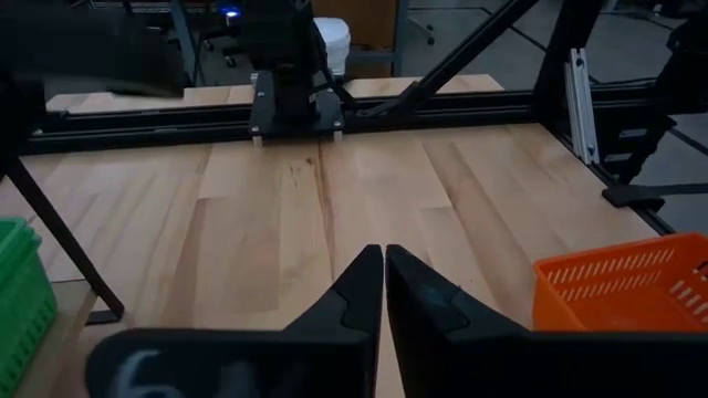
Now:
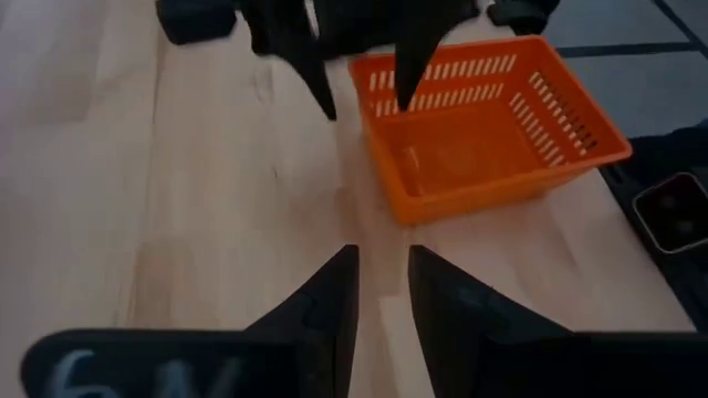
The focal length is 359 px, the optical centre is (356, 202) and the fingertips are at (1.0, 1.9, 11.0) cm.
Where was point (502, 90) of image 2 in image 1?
[660, 276]
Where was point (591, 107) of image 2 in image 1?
out of view
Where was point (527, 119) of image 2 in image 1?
[692, 302]
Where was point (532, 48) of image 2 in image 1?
[691, 242]
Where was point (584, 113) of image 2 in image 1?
out of view
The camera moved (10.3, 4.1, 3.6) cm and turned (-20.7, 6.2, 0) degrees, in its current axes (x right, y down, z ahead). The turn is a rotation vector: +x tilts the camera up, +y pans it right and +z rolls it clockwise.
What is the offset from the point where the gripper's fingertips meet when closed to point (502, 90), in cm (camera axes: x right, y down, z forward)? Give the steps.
In image 1: (660, 276)
Lens distortion: small
Without the rotation = (660, 276) rotated by (20.7, -6.2, 0) degrees = (597, 144)
Disparity in x = 597 − 502 = 95 px
Pixels from centre = 597 − 356 = 241 px
Depth = (focal length × move right − pixels from centre × move ahead) ÷ disparity = (359 × 10.3 − 241 × 3.6) ÷ 95 = (3697.7 − 867.6) ÷ 95 = 2830.1 ÷ 95 = 29.8 cm
Right of the camera = (x − centre x) × depth ÷ focal length = (502 − 356) × 29.8 ÷ 359 = 12.1 cm
Down from the camera = (y − centre y) × depth ÷ focal length = (90 − 202) × 29.8 ÷ 359 = -9.3 cm
Offset = (right, down, depth) − fingertips = (12.1, -9.3, 29.8) − (1.0, 1.9, 11.0) = (11.1, -11.2, 18.8) cm
Between the fingers? no
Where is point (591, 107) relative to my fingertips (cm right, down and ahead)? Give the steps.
In image 1: out of view, so can't triangulate
Depth ≈ 23.5 cm
Right of the camera ≈ 15.6 cm
Down from the camera ≈ -6.3 cm
Offset = (right, down, depth) − fingertips = (15.6, -6.3, 23.5) − (1.0, 1.9, 11.0) = (14.6, -8.2, 12.5) cm
Between the fingers? no
